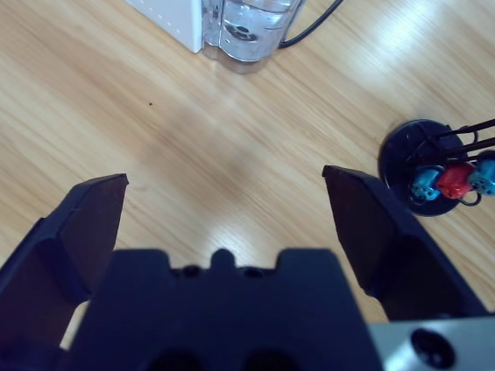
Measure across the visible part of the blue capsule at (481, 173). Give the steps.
Actual size: about 2.7 cm
Edges: (481, 160), (481, 193)
Size in the image = 193 - 160 = 33 px
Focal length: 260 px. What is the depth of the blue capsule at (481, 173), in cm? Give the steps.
Distance = focal length * actual size / size in the image = 260 * 2.7 / 33 = 21.3 cm
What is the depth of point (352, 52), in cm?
30.3
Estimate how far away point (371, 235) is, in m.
0.086
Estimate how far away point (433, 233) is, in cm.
29.6
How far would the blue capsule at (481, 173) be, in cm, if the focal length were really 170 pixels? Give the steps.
Distance = focal length * actual size / size in the image = 170 * 2.7 / 33 = 13.9 cm
